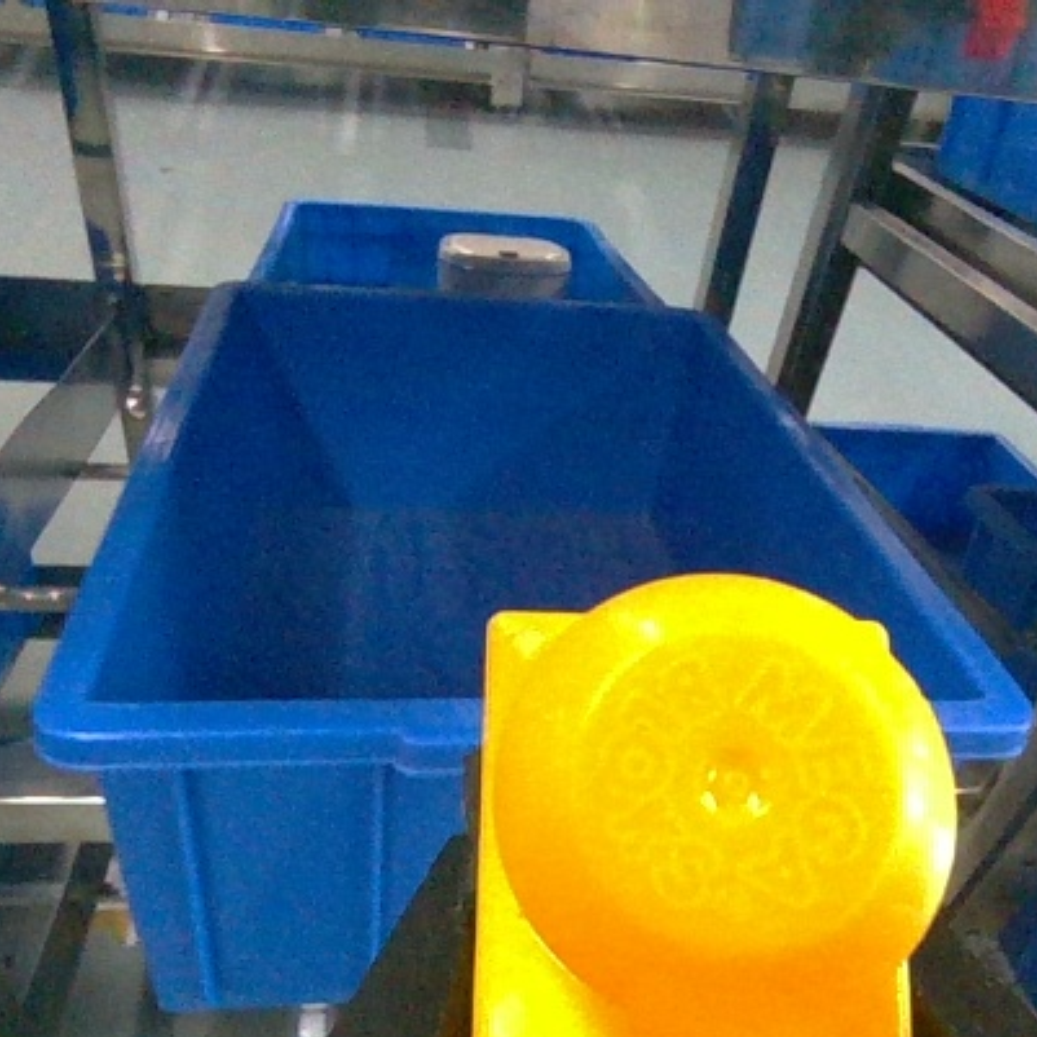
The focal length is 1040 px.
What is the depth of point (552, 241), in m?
1.07
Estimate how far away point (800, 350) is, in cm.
119.0
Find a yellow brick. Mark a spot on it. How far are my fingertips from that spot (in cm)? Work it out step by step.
Where the fingertips would meet: at (639, 874), depth ≈ 10.0 cm
Yellow brick: at (715, 908), depth ≈ 6.3 cm
Forward = object depth − fingertip depth = 6.3 − 10.0 = -3.7 cm
Right of the fingertips ≈ 0.1 cm
Down from the fingertips ≈ -0.6 cm
Straight-line distance = √(forward² + right² + down²) = √((-3.7)² + 0.1² + (-0.6)²) = 3.7 cm
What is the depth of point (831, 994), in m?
0.07
